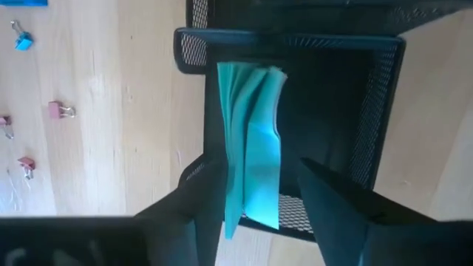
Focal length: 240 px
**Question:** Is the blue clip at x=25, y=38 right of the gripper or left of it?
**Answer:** For the blue clip at x=25, y=38, it's left.

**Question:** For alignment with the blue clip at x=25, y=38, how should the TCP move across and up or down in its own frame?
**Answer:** It's 19.4 centimeters to the left and 6.1 centimeters up.

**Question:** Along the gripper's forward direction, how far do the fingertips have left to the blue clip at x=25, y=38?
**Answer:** That'd be 12.6 centimeters.

